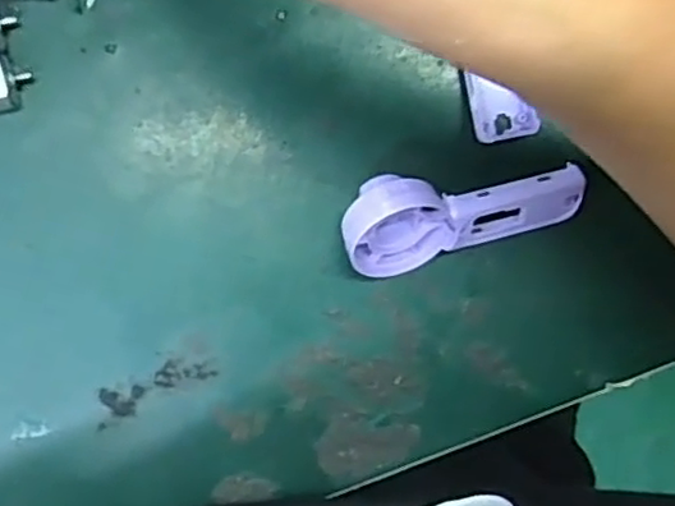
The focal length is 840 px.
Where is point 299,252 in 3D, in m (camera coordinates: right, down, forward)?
(-0.015, 0.000, 0.325)

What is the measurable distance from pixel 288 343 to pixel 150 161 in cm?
8.7

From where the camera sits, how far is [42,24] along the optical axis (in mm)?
311

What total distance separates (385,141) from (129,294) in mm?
114

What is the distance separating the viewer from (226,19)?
0.318 meters

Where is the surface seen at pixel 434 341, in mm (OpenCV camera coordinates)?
(38, 35, 332)

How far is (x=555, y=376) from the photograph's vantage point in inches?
13.43

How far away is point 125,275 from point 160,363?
0.118 feet

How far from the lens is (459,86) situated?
1.065ft

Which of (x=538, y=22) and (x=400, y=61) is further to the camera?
(x=400, y=61)

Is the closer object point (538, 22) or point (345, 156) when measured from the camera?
point (538, 22)

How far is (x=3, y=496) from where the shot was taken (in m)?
0.319

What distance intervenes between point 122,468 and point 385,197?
0.474ft

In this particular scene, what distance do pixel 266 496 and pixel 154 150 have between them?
5.54 inches

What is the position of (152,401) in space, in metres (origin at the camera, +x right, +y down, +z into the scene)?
(-0.070, 0.057, 0.323)

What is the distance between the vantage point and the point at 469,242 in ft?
1.034

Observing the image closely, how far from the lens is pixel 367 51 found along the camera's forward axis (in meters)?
0.324

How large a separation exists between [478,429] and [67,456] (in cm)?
15.9

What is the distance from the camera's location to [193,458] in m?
0.326

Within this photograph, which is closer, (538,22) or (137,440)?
(538,22)

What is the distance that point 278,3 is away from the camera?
12.53 inches
